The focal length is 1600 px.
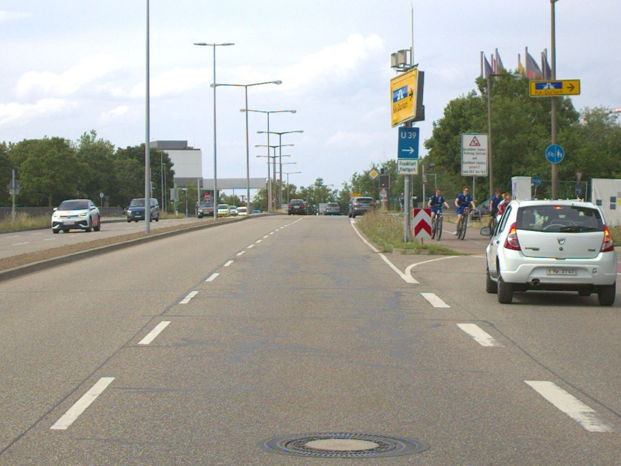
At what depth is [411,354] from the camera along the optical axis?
16057 mm

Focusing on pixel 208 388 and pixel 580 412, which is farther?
pixel 208 388

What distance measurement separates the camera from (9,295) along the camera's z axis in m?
25.3

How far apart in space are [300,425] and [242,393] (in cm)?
182

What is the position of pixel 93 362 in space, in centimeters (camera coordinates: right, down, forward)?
(-203, 120, 1496)

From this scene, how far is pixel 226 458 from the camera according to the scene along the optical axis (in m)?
9.44

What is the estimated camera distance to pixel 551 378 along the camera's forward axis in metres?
14.0

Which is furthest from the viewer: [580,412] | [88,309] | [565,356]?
[88,309]

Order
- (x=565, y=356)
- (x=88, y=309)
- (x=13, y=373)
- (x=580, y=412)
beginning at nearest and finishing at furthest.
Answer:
(x=580, y=412)
(x=13, y=373)
(x=565, y=356)
(x=88, y=309)

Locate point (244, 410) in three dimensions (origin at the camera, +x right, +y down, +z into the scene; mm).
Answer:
(-481, 1274, 11626)

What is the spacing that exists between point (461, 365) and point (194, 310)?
7506 millimetres

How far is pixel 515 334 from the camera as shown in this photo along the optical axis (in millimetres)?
18638

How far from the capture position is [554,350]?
1664 centimetres

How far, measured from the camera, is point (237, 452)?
972 centimetres

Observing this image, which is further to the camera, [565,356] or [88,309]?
[88,309]

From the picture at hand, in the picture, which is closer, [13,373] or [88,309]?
[13,373]

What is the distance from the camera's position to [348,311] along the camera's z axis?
21556 millimetres

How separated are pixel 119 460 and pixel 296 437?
4.91 ft

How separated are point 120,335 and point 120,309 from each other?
13.4 ft

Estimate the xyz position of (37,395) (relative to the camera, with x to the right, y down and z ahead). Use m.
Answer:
(-2.13, 1.26, 12.45)

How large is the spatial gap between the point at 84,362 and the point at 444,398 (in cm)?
396

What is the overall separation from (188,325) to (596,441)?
9791mm

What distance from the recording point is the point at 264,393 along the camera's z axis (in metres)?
12.6
